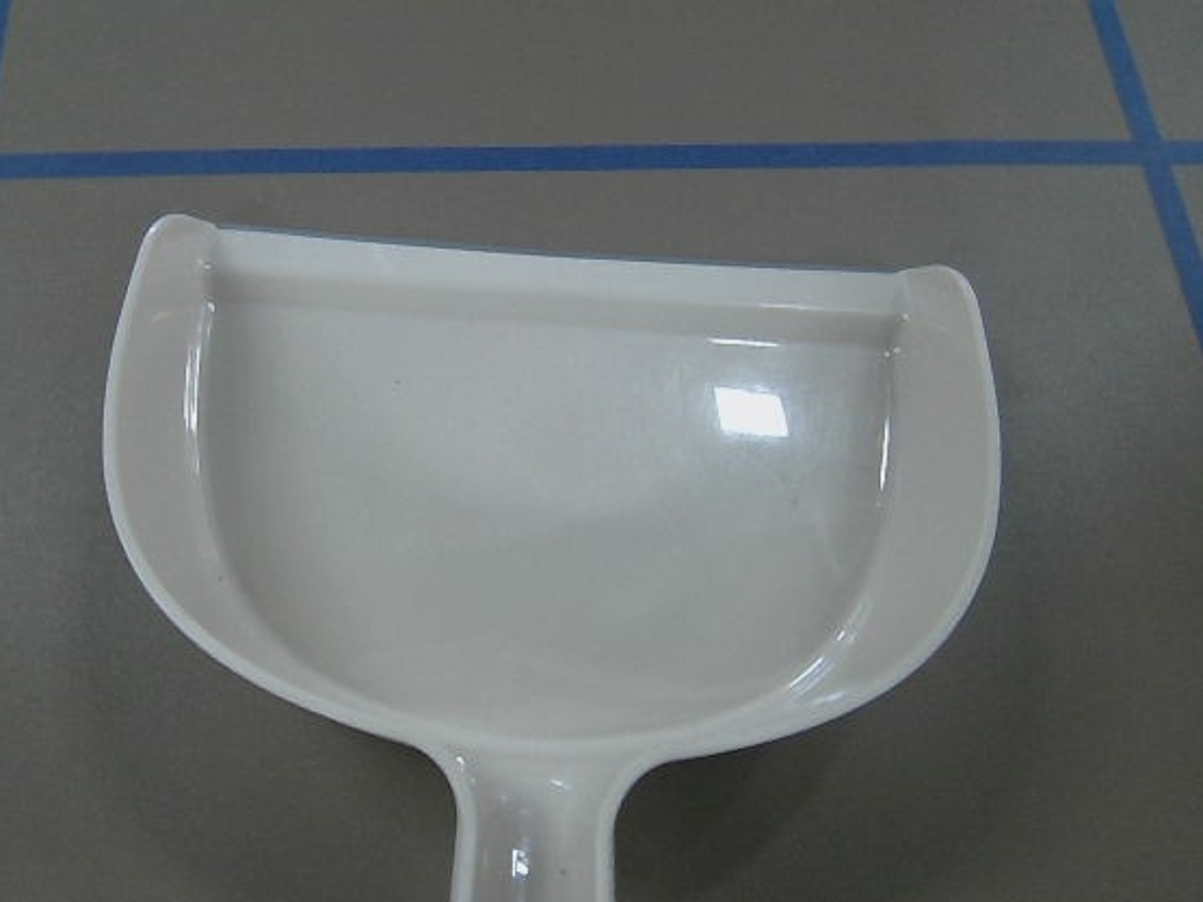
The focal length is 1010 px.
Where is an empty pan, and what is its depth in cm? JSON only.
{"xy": [557, 520], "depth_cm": 27.0}
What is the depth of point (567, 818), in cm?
21.1
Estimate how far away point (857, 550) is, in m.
0.267
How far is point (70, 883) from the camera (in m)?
0.246
